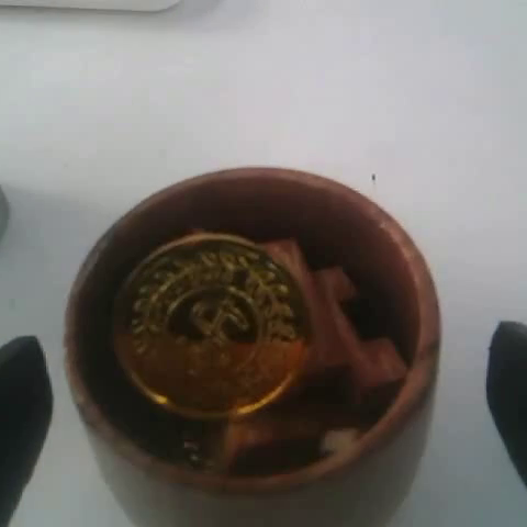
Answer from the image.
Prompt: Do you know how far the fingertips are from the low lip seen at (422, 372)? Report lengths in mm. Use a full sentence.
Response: From the end effector fingertips to the low lip seen at (422, 372) it is 39 millimeters.

